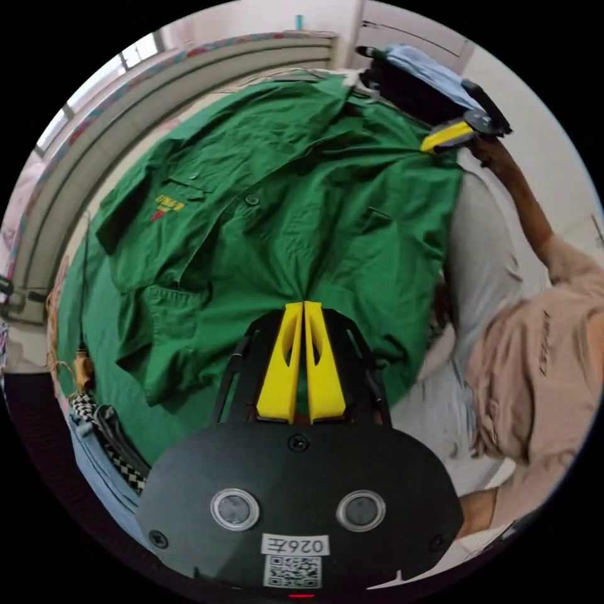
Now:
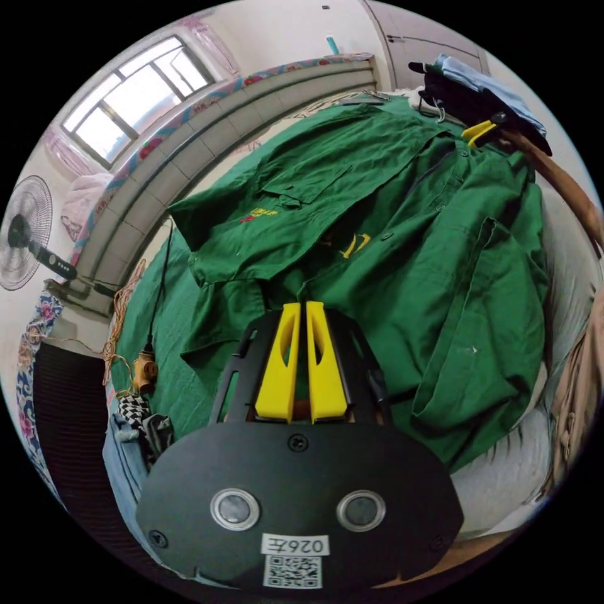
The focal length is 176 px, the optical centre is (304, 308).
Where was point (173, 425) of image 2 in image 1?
[117, 412]
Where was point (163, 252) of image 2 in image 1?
[82, 248]
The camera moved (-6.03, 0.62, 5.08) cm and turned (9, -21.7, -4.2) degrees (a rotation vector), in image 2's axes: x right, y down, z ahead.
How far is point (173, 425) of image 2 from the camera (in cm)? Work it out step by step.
Match in image 1: (117, 412)
Lens distortion: too large to triangulate
Estimated depth: about 23.0 cm
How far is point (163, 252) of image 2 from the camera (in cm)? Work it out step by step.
Match in image 1: (82, 248)
Lens distortion: too large to triangulate
Estimated depth: about 37.9 cm
